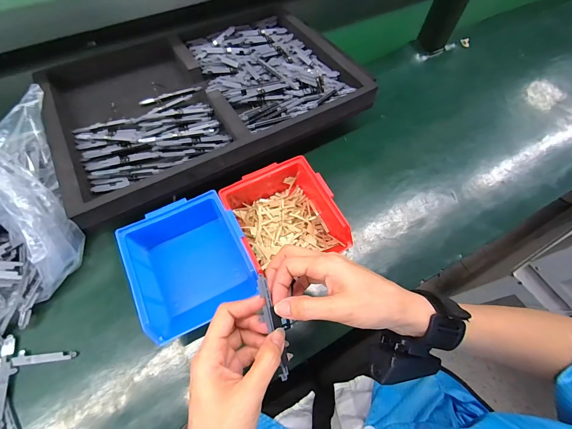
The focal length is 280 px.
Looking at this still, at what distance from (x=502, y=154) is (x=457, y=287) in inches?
29.92

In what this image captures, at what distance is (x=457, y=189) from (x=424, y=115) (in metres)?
0.15

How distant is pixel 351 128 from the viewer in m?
0.48

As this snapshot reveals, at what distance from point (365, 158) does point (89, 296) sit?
43.7cm

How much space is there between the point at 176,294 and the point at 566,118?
724 millimetres

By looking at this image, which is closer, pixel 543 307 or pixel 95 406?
pixel 95 406

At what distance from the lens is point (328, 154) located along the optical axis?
17.77 inches

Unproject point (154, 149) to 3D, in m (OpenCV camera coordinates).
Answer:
(-0.172, -0.085, 0.371)

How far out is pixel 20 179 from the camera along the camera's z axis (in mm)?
307

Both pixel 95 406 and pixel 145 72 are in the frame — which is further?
pixel 145 72

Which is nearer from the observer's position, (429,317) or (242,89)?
(429,317)

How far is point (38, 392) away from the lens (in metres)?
0.30

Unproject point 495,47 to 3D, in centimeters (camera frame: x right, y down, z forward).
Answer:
(43.1, -34.3, 58.2)

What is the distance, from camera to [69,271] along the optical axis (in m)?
0.34

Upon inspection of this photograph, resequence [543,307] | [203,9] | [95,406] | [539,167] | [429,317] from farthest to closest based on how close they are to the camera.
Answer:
[203,9] → [543,307] → [539,167] → [95,406] → [429,317]

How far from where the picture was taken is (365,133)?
48.3 centimetres

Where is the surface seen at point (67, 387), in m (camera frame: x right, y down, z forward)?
(-0.238, 0.188, 0.307)

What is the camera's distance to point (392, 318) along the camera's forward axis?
227mm

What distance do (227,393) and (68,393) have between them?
22.0 centimetres

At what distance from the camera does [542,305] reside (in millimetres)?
570

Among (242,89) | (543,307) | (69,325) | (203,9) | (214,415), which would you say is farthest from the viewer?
(203,9)

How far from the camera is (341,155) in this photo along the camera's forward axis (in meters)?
0.45

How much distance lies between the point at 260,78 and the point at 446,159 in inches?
12.81
